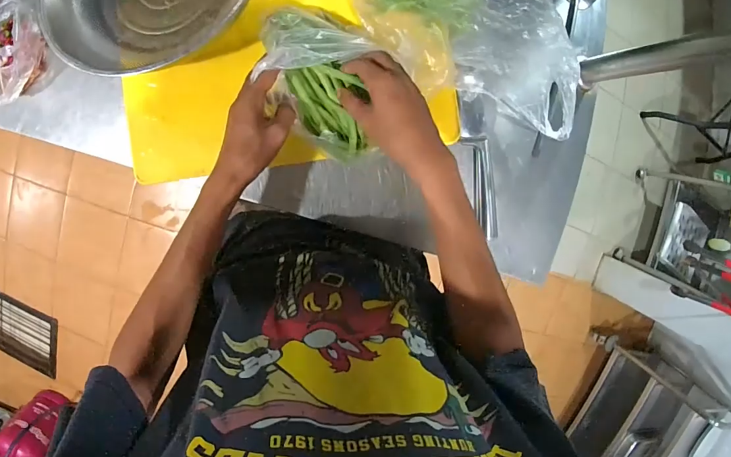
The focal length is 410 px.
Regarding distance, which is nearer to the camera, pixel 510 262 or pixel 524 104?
pixel 524 104

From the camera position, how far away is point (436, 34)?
40.3cm

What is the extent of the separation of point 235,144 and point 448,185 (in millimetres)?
213

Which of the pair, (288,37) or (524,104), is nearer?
(288,37)

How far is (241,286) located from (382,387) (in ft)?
0.636

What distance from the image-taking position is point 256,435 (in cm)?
21.7

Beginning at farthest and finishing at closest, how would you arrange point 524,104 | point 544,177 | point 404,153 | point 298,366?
point 544,177, point 524,104, point 404,153, point 298,366

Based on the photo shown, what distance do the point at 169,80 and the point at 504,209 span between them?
500mm

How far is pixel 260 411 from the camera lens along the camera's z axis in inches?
9.32

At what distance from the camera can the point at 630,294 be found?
139.3 cm

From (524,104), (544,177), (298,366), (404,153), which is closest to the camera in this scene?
(298,366)

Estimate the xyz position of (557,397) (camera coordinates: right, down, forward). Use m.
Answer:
(0.972, 0.811, 1.704)

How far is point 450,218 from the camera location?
0.375 meters

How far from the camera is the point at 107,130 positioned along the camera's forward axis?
0.472 metres

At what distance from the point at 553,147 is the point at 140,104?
59.5 cm

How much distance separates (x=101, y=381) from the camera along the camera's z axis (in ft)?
0.843

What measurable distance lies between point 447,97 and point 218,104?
30.4 cm

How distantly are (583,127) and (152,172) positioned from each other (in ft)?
2.118

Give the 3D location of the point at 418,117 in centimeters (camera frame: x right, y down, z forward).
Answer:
(5.4, -10.7, 38.4)

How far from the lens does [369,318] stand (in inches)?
14.81

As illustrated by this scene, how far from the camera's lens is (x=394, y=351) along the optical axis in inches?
13.04

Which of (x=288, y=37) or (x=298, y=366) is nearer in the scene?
(x=298, y=366)

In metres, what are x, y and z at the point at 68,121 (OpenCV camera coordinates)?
(-0.425, -0.157, 0.456)
